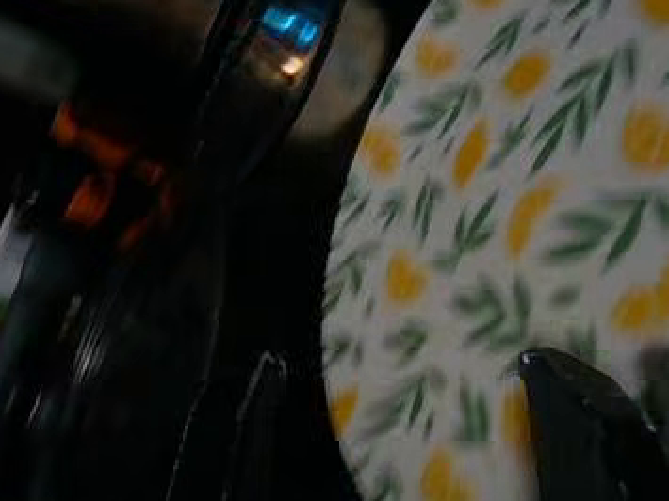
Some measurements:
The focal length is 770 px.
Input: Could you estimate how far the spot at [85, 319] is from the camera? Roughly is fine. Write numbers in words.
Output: Forty-one centimetres
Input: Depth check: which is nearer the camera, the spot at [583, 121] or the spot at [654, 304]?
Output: The spot at [654, 304]
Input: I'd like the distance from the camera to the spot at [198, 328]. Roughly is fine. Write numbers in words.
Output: Thirty-two centimetres
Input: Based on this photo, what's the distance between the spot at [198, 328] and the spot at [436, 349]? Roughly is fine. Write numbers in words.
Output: Sixteen centimetres
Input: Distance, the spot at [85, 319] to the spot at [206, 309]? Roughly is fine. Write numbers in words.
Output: Twelve centimetres
